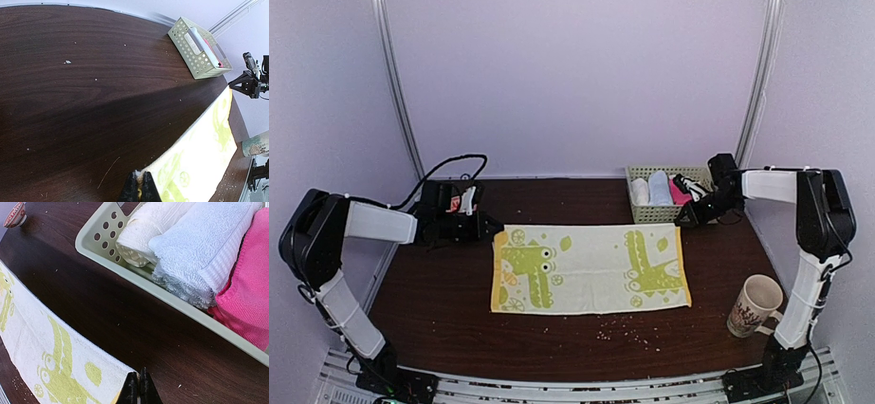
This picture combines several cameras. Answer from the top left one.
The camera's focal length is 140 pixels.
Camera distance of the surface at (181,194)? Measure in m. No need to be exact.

0.22 meters

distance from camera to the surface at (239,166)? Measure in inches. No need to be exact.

16 inches

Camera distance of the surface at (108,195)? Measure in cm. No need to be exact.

16 centimeters

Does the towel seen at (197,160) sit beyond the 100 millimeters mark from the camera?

yep

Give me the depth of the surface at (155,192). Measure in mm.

65 millimeters

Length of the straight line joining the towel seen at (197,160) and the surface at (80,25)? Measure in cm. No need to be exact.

38 centimeters

